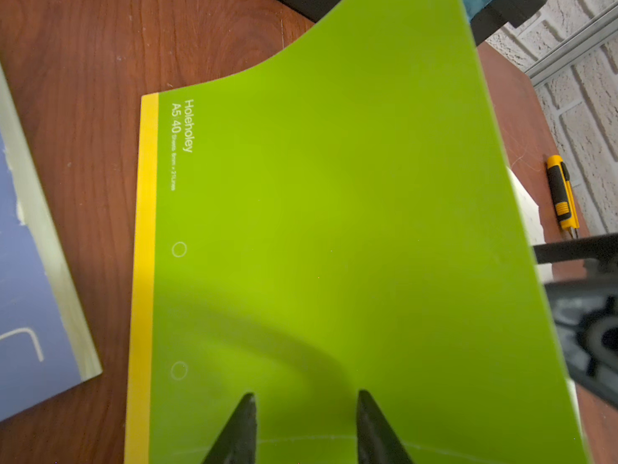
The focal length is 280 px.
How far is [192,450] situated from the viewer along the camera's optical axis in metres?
0.107

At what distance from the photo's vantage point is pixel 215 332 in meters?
0.120

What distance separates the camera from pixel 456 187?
87 mm

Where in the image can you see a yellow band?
(145, 266)

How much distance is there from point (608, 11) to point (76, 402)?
0.900 m

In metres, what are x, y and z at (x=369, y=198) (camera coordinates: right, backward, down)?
(0.022, -0.104, -0.011)

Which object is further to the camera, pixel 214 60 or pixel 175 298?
pixel 214 60

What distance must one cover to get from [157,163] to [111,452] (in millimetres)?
117

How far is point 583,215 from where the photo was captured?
1.839 feet

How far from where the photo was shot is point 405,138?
0.099 metres

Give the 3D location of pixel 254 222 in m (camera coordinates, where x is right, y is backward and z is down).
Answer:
(-0.024, -0.128, -0.004)

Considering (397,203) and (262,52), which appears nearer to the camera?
(397,203)

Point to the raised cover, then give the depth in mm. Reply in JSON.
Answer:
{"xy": [347, 201], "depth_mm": 109}

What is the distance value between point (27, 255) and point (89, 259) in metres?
0.019

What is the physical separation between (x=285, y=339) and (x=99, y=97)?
144mm

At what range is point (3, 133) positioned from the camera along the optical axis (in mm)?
112

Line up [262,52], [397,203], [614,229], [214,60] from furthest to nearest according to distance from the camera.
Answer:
[614,229] → [262,52] → [214,60] → [397,203]

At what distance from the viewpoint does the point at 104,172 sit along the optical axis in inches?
5.25

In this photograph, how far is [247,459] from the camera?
0.077m
